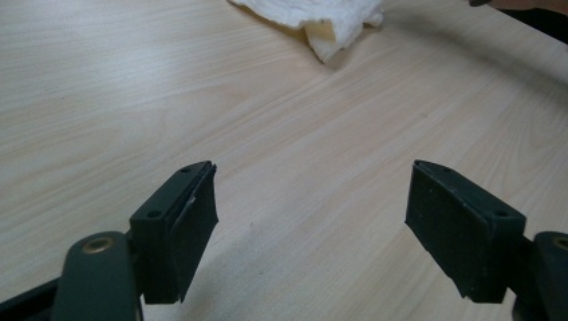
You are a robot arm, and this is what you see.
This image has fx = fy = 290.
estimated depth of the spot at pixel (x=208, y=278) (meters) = 0.13
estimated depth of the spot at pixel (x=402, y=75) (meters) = 0.28
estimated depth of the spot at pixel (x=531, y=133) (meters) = 0.26
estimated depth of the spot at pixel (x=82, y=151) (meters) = 0.15
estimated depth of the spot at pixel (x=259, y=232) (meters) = 0.15
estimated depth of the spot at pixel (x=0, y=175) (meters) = 0.14
